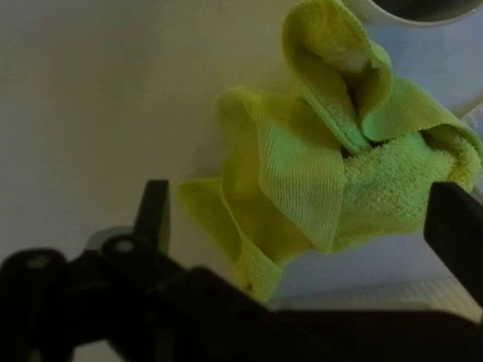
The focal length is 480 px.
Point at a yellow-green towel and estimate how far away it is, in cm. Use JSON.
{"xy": [332, 180], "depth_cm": 26.7}
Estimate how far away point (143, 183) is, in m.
0.38
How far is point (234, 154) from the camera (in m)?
0.33
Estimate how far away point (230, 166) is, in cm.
33.5
